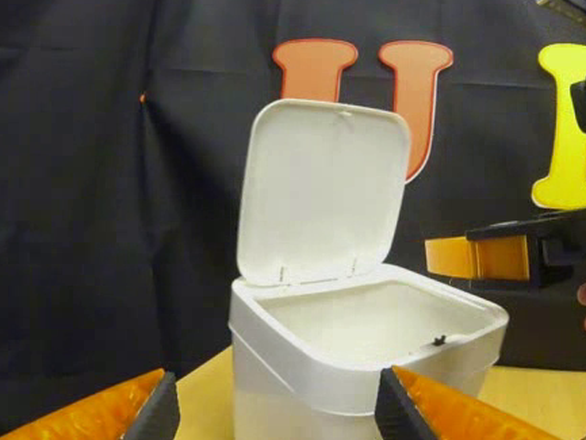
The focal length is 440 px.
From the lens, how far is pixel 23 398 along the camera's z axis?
728 mm

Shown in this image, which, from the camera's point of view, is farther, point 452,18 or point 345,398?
point 452,18

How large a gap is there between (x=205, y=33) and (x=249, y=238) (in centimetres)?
59.5

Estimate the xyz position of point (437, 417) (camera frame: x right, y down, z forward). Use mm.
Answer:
(43, 68, 112)

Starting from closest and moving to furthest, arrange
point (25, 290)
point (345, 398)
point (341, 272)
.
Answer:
point (345, 398)
point (341, 272)
point (25, 290)

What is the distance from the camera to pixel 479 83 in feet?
2.11

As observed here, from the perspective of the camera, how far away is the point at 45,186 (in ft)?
2.31

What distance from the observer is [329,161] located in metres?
0.41

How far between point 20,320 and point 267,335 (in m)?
0.66

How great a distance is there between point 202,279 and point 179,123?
14.03 inches

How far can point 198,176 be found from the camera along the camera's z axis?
817 millimetres

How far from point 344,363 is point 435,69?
0.61 m

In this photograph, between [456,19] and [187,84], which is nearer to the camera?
[456,19]

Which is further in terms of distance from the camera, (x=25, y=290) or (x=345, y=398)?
(x=25, y=290)

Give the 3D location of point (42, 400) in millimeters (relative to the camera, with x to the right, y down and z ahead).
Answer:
(-546, 458, 762)

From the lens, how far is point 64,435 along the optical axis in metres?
0.09

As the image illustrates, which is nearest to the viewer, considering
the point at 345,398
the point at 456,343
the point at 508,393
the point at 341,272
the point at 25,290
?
the point at 345,398

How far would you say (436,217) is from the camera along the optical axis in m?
0.69

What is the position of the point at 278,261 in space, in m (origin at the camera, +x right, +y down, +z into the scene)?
(-0.014, 0.046, 0.415)

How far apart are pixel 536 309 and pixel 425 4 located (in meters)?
0.64

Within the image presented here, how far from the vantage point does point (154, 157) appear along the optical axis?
832 millimetres

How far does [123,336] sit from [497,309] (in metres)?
0.80

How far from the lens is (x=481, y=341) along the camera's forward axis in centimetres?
31.3
